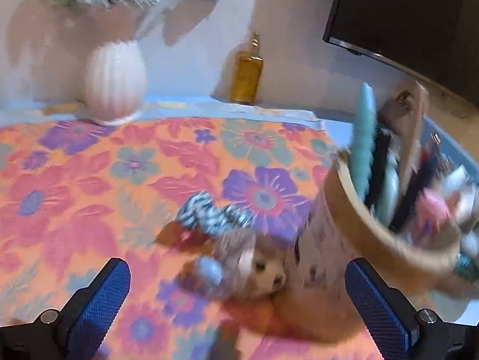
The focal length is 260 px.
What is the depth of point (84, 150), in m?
0.287
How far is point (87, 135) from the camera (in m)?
0.307
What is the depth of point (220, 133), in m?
0.355
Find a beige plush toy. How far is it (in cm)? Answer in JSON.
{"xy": [245, 268], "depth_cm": 17.1}
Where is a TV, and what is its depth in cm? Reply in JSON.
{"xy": [400, 13], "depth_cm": 30.0}
